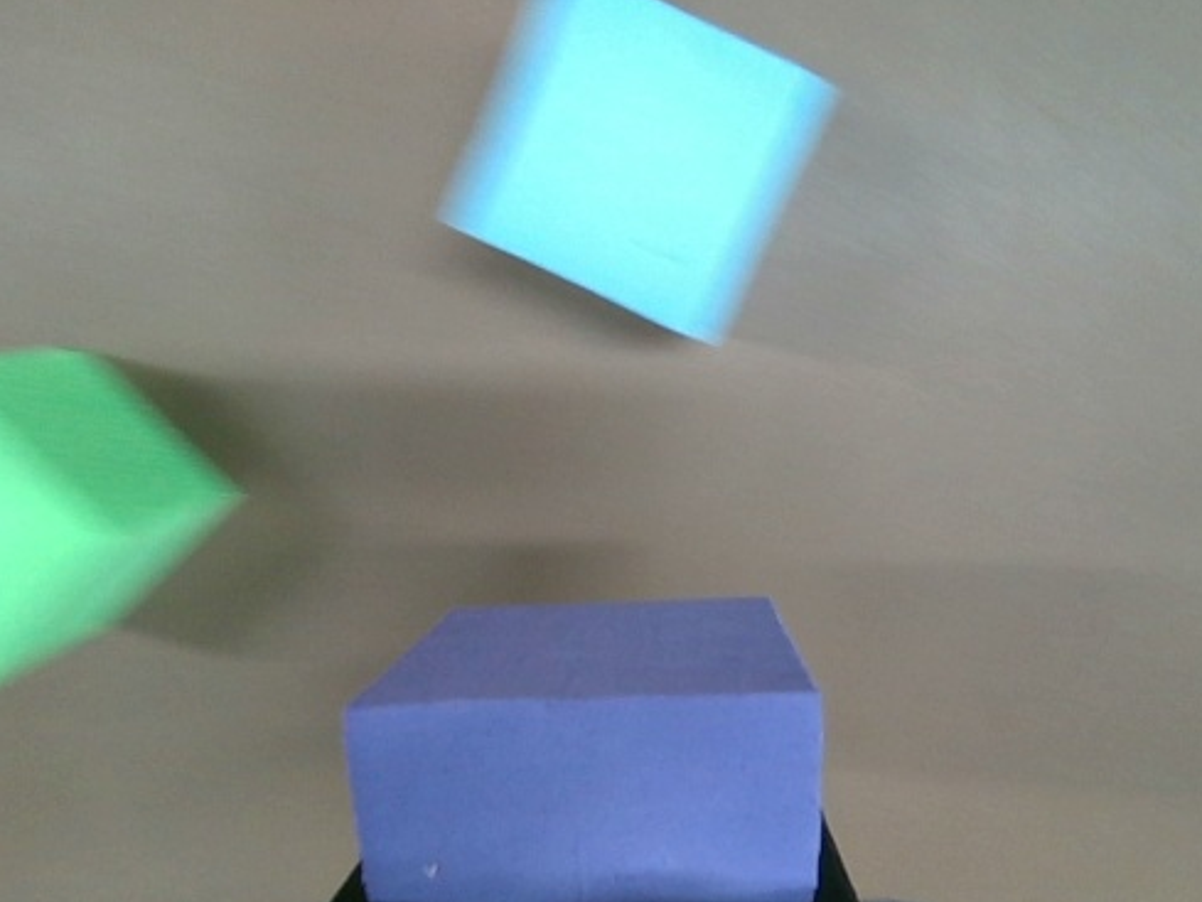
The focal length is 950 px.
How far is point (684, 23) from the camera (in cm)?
20.1
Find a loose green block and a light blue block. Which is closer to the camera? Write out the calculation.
Loose green block: pixel (25, 509), depth ≈ 22.7 cm
Light blue block: pixel (635, 141), depth ≈ 20.5 cm
Compare the depths: 20.5 < 22.7
Closer to the camera: light blue block
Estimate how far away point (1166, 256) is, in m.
0.26
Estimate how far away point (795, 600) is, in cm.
28.6
